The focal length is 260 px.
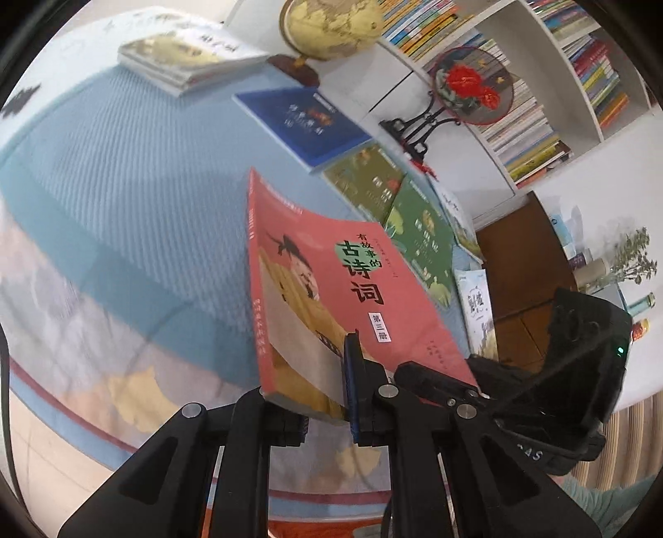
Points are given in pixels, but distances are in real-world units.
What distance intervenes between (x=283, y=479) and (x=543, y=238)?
0.732 metres

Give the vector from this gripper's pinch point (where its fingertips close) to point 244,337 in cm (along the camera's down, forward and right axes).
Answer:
(1.3, 5.3, -6.4)

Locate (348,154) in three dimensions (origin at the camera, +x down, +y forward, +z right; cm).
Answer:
(-19.0, 36.5, 3.1)

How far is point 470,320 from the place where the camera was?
15.72 inches

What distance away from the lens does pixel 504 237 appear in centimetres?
62.6

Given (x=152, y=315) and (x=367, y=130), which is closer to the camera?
(x=152, y=315)

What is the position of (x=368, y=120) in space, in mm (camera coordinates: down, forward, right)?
(-368, 520, 94)

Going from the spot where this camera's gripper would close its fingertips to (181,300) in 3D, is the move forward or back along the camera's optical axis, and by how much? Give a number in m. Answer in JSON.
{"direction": "forward", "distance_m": 0.034}

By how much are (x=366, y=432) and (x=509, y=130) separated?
79.2cm

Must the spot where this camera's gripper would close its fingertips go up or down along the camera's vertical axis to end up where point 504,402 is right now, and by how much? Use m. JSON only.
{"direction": "down", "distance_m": 0.034}

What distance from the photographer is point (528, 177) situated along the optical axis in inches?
21.98

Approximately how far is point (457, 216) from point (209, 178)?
22.70 inches

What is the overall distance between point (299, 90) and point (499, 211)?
67.9cm

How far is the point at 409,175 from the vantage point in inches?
18.79

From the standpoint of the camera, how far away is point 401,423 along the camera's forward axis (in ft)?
0.202

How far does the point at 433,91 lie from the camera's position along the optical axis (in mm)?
442

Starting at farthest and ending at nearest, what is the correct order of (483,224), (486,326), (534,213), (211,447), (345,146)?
(483,224) > (534,213) > (486,326) > (345,146) > (211,447)

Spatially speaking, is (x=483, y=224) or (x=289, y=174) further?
(x=483, y=224)

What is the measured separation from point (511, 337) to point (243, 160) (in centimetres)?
74.6

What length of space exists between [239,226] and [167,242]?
0.067 m

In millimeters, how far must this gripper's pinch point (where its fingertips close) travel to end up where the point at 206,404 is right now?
104

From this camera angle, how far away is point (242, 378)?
17.1cm

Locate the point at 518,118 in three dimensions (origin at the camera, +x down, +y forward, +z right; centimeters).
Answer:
(-43.1, 44.8, 51.7)

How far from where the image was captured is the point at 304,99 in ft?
1.221

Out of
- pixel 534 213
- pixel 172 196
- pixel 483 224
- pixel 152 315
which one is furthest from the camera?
pixel 483 224

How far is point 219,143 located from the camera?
0.765 ft
